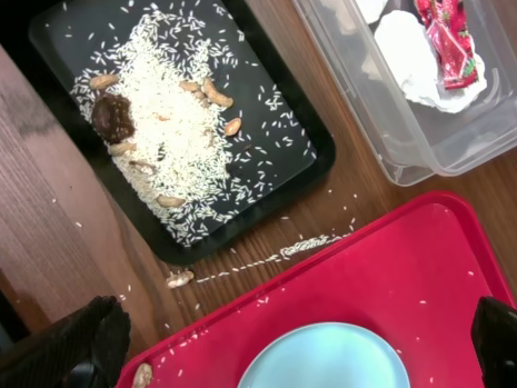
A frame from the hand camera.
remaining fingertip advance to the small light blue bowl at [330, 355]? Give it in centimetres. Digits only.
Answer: 18.8
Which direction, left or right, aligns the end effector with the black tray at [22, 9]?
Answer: left
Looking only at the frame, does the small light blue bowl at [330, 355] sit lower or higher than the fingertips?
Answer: lower
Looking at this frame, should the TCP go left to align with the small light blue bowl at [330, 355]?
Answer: no
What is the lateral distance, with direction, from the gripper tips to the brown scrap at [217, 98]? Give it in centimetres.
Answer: left 8.0
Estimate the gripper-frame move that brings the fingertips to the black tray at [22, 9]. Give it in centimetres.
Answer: left 23.9, then up 7.5, then forward 27.2
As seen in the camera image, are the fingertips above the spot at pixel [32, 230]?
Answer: no
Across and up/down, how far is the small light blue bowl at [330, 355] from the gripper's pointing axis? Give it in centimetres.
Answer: right 3.1, then down 24.6
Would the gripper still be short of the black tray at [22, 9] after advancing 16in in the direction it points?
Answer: no
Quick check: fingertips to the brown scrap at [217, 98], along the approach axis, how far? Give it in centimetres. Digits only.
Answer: 27.7
